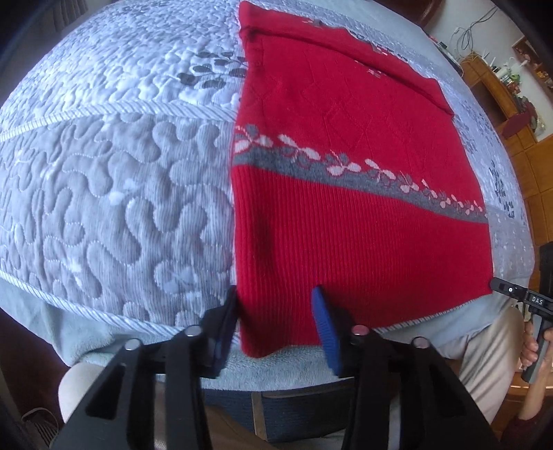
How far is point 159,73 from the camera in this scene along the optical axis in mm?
147

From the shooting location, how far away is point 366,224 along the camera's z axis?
0.16m

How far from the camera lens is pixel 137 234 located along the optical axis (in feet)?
0.37

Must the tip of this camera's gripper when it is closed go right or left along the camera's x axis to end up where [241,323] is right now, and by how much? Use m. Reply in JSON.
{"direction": "left", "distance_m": 0.020}

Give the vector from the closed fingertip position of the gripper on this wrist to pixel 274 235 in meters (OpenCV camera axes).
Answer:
(-0.001, -0.035, 0.003)

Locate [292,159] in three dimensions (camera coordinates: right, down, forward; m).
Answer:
(0.012, -0.056, 0.151)

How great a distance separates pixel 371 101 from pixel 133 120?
27.0 centimetres

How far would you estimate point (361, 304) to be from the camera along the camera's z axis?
14.5 centimetres

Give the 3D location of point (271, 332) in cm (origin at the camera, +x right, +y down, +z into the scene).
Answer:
(-0.3, 6.2, 12.5)

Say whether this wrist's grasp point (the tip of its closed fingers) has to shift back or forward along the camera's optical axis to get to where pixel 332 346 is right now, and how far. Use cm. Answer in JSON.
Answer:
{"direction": "back", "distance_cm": 5.5}

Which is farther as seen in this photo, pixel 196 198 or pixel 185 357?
pixel 196 198

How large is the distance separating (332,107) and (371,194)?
102 millimetres

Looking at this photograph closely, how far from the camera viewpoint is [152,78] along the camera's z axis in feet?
0.47

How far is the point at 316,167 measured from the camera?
15.5 cm

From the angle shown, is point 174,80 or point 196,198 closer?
point 196,198

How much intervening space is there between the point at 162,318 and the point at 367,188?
0.619ft

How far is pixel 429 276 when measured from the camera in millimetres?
167

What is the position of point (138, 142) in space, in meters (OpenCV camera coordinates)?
(-0.104, -0.071, 0.125)

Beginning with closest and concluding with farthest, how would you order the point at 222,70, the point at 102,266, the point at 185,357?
the point at 185,357 → the point at 102,266 → the point at 222,70

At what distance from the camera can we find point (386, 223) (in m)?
0.16

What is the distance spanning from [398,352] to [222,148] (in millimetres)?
162

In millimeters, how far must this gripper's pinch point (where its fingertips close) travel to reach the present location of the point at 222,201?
67

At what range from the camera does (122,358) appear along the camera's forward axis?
55 millimetres

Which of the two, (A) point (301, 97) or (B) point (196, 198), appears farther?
(A) point (301, 97)

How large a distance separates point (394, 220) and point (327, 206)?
0.07 meters

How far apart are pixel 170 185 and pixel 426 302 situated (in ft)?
0.81

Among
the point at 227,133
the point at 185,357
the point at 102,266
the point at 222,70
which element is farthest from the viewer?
the point at 222,70
